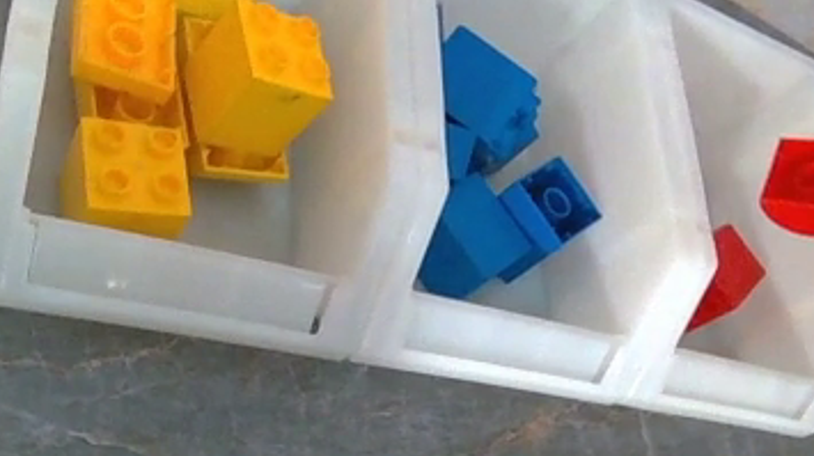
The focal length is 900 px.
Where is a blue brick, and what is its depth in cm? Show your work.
Position in the image: (546, 202)
Edges: (512, 187), (554, 250)
Span in the image = √((554 − 512)² + (250 − 187)²) = 76 px
Real span ≈ 3.0 cm
Depth = focal length × real span ÷ span in the image = 900 × 3.0 ÷ 76 = 35.5 cm
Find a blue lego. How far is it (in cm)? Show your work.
Position in the image: (491, 99)
Edges: (454, 33), (521, 150)
Span in the image = √((521 − 454)² + (150 − 33)²) = 135 px
Real span ≈ 5.5 cm
Depth = focal length × real span ÷ span in the image = 900 × 5.5 ÷ 135 = 36.7 cm
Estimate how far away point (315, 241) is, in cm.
32.1
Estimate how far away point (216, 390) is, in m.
0.310
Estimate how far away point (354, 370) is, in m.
0.341
